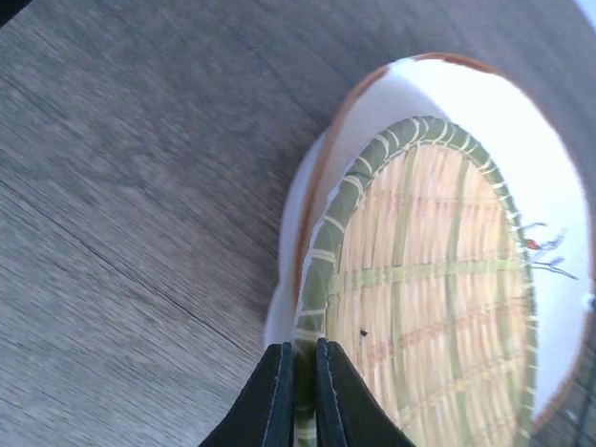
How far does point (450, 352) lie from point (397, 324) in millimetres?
40

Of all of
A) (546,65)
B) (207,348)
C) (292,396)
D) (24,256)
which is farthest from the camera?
(546,65)

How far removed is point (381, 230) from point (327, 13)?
136 millimetres

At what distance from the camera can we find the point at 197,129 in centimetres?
17.4

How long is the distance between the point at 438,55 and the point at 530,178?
0.283 ft

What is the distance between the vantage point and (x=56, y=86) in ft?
0.50

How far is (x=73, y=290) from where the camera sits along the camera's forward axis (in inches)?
5.83

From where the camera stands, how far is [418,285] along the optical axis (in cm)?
16.3

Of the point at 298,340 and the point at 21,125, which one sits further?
the point at 21,125

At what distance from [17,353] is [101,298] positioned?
0.110 ft

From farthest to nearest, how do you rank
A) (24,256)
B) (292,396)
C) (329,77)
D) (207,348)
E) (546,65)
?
(546,65) → (329,77) → (207,348) → (24,256) → (292,396)

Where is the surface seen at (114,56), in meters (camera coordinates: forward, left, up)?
(0.162, 0.080, 0.072)

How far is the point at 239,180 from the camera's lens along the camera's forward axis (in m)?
0.18

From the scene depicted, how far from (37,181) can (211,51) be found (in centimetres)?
9.6

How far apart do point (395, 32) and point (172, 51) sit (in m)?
0.14

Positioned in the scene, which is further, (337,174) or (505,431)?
(505,431)

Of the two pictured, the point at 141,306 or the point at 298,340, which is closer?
the point at 298,340

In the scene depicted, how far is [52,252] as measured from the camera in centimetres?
14.6

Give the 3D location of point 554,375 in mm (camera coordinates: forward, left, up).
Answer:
(204, -143, -85)

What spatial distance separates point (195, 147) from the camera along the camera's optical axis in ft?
0.57

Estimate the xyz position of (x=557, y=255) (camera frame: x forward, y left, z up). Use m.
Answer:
(0.225, -0.159, -0.020)

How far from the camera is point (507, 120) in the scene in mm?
193

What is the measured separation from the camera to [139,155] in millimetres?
163
